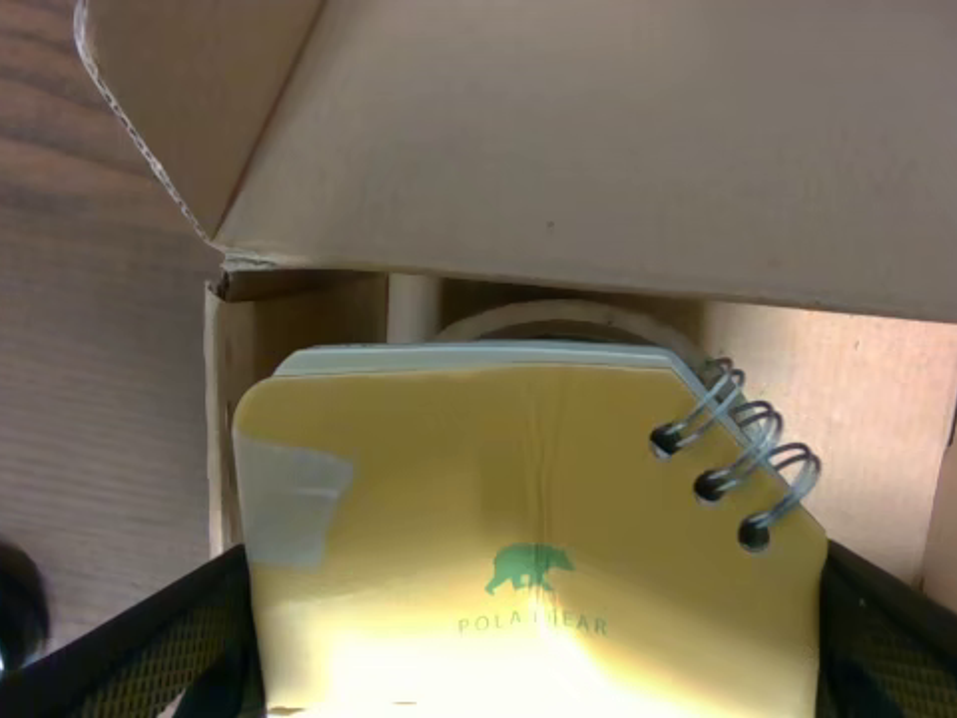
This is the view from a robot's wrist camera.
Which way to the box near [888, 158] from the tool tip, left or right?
Right
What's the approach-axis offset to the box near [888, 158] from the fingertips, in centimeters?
5.5 centimeters
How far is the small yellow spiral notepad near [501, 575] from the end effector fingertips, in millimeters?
9 millimeters
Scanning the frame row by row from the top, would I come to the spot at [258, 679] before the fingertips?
No
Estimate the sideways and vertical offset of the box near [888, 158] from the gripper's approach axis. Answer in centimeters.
6.6 centimeters to the right and 5.5 centimeters up
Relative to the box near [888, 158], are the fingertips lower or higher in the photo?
Lower
